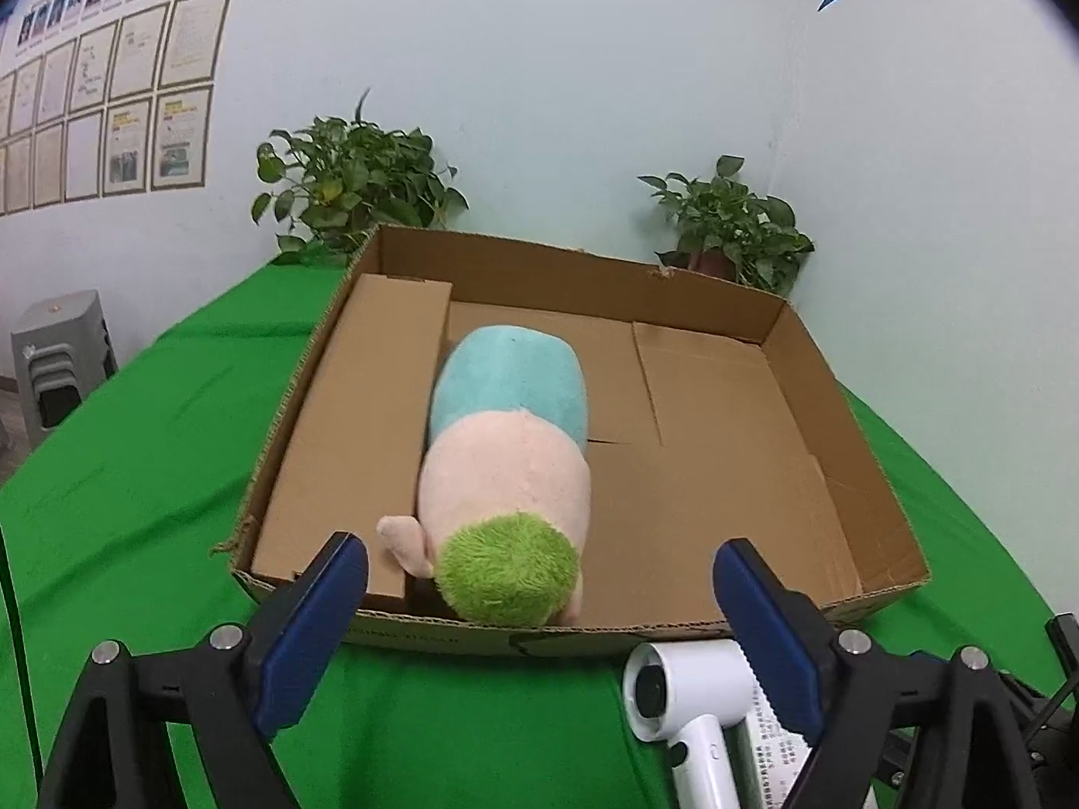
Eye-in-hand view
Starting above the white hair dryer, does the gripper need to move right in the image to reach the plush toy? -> No
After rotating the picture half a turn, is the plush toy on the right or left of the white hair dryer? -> Right
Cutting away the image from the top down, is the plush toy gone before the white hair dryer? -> Yes
